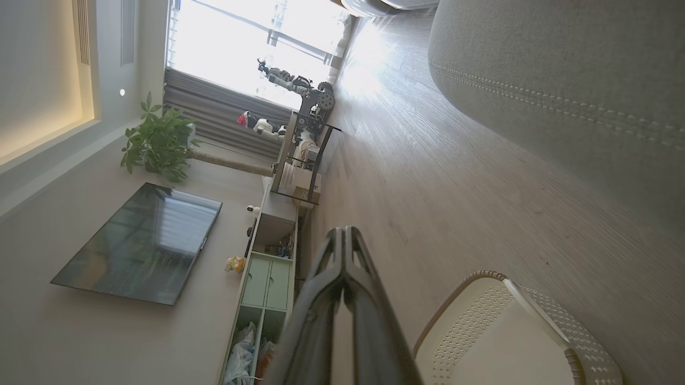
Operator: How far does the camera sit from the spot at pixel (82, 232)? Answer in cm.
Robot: 206.6 cm
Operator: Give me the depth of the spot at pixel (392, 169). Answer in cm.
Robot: 120.2 cm
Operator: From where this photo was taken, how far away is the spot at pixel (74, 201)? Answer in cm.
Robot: 227.9 cm
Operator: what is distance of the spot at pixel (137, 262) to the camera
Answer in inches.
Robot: 76.6 in
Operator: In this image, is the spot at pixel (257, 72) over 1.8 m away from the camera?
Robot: yes
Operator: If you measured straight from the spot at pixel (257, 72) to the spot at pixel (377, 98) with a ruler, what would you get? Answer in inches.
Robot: 102.2 in
